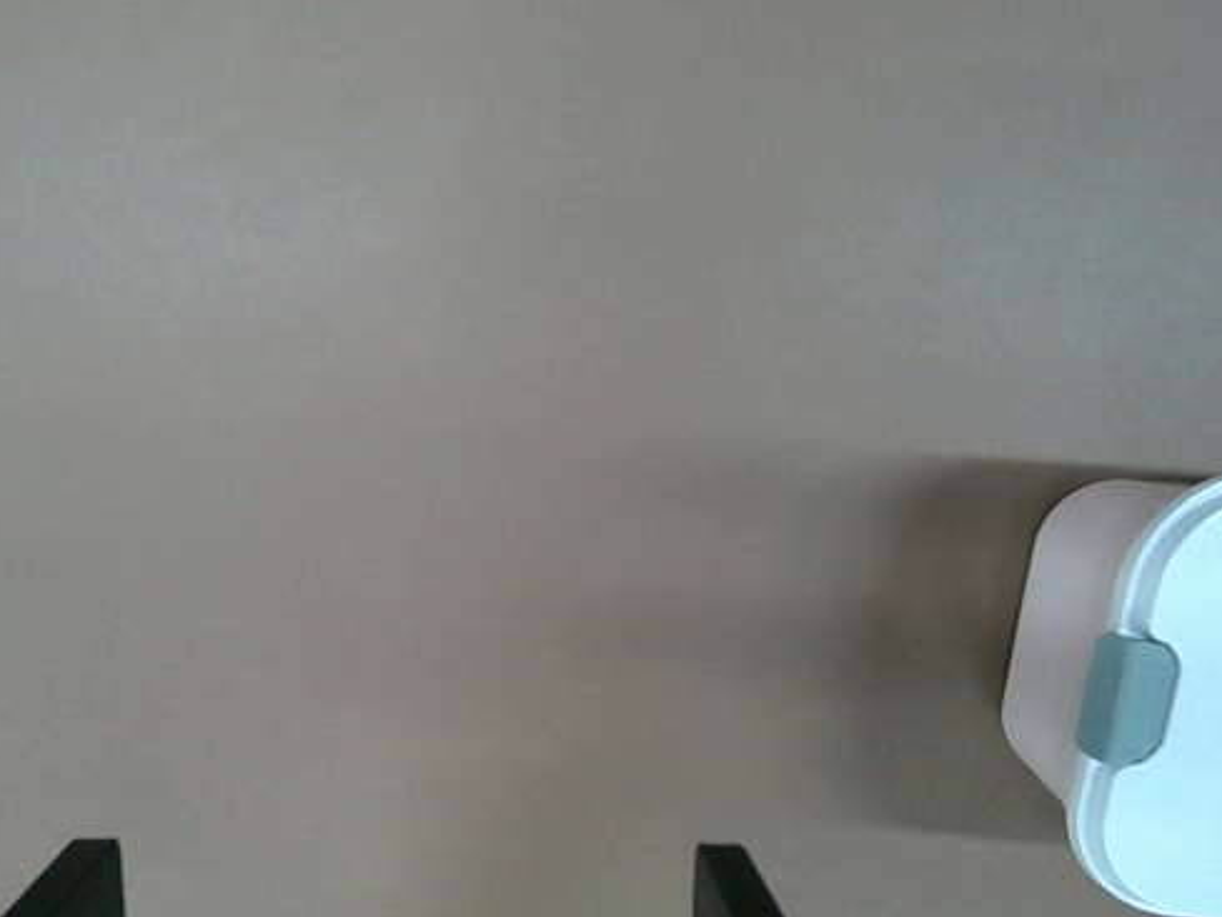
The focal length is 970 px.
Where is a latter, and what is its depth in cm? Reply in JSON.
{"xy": [1125, 695], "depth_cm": 47.3}
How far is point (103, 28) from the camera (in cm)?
57.9
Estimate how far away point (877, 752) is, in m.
0.649
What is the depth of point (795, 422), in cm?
60.8
